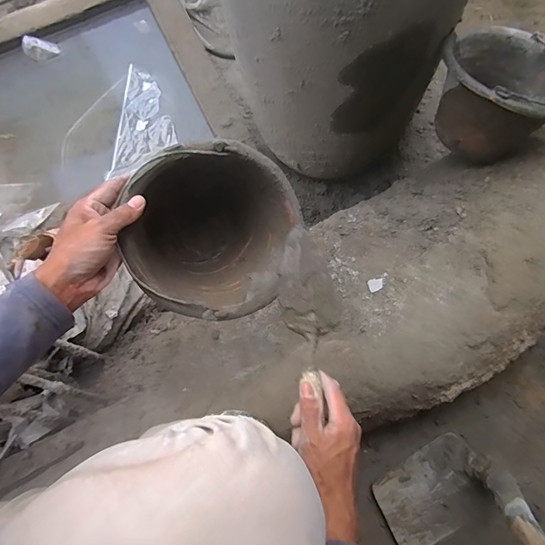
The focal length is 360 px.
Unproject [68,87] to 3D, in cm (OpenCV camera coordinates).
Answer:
(-70.5, -64.0, 129.2)

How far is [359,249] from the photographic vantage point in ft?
2.564

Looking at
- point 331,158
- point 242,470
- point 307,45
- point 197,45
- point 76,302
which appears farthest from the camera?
point 197,45

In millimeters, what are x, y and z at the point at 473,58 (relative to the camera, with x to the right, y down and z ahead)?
(409, -435, 706)

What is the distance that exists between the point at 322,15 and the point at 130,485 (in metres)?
0.620

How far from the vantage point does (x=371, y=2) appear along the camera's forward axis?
505 millimetres

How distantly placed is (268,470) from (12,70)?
160.3 cm

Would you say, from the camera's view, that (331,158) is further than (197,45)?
No

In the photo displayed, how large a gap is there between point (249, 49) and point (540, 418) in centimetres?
100.2

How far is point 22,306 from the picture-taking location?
0.381 meters

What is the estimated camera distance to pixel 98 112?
121.8 centimetres

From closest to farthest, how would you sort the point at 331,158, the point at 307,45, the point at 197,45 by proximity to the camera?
1. the point at 307,45
2. the point at 331,158
3. the point at 197,45

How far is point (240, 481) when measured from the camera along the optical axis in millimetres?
204

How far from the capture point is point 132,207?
1.453 feet

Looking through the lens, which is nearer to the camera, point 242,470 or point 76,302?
point 242,470

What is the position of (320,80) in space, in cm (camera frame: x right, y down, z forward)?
(9.1, -35.8, 66.4)

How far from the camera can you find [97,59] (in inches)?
50.69

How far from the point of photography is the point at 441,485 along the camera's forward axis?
2.439ft

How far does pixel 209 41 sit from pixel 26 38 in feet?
1.982

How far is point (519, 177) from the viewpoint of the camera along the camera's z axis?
2.240ft

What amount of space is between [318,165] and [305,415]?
77.6cm

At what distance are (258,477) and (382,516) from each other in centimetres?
69.1
